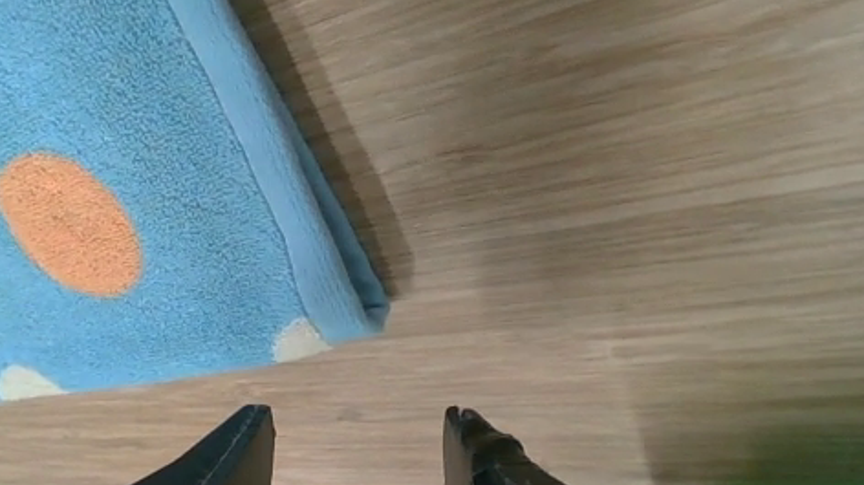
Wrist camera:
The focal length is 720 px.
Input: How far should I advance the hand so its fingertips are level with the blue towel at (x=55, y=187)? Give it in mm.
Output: 73
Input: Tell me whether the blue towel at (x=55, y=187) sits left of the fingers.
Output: yes
